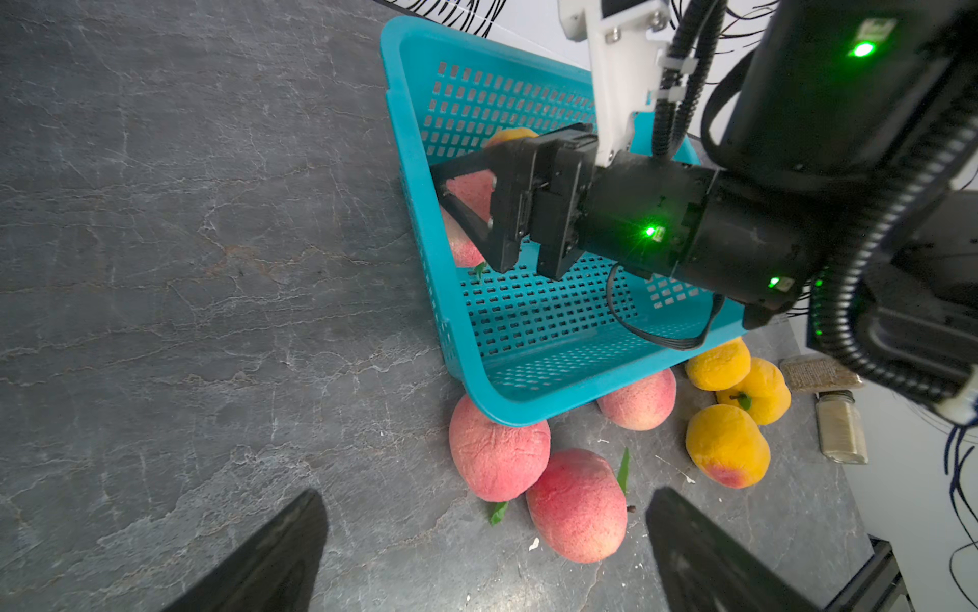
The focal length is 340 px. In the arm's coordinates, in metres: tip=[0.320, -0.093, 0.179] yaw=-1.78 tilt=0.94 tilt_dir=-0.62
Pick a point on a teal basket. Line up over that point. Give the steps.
Teal basket: at (538, 349)
Where the gripper would land: (365, 472)
Offset right in the image ≈ 0.151 m
Offset up in the image ≈ 0.098 m
Image right, in the arm's axes = (cos(yaw), sin(yaw)) = (cos(-1.78), sin(-1.78)) = (-0.208, -0.978)
Image up, in the arm's axes = (-sin(yaw), cos(yaw)) = (0.978, -0.208)
Move = offset right · image right + offset up · image up = 0.151 · (-0.208, -0.978) + 0.098 · (0.978, -0.208) = (0.064, -0.168) m
Goal = tip + move = (0.320, -0.093) + (0.064, -0.168) = (0.384, -0.261) m
Length of the move = √(0.064² + (-0.168)²) = 0.180 m
Lined up already (within 0.02 m)? 0.180 ≥ 0.02, so no
